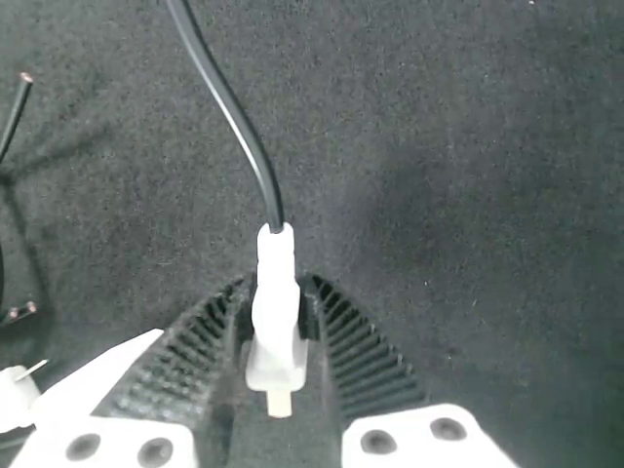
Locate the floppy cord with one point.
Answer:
(229, 117)

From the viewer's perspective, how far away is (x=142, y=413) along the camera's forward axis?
8.2 centimetres

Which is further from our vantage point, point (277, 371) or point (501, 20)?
point (501, 20)

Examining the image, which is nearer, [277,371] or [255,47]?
[277,371]

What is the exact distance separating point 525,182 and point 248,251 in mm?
111

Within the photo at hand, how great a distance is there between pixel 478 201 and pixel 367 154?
0.047 metres

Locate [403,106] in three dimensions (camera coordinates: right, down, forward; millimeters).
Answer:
(38, -48, 175)

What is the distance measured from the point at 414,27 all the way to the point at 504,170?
6.6cm

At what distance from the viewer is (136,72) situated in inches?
7.12

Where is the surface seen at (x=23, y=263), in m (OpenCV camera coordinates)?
(-0.115, 0.015, 0.182)

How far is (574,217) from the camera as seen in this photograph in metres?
0.171

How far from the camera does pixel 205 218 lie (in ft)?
0.585

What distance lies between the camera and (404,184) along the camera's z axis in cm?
17.4

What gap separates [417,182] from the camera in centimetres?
17.4

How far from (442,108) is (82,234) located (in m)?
0.152

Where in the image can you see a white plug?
[275, 336]

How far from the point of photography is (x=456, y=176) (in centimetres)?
17.3

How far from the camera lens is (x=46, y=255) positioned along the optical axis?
0.181 m

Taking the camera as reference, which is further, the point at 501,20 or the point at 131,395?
the point at 501,20
